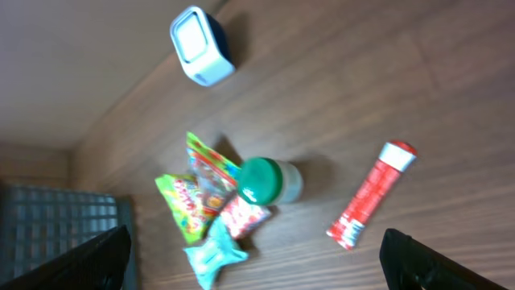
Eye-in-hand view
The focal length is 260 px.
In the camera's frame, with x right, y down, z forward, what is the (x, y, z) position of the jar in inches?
[0.7, 1.8, 13.4]
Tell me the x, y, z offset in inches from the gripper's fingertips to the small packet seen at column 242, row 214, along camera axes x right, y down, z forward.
[-0.8, 3.1, 12.9]
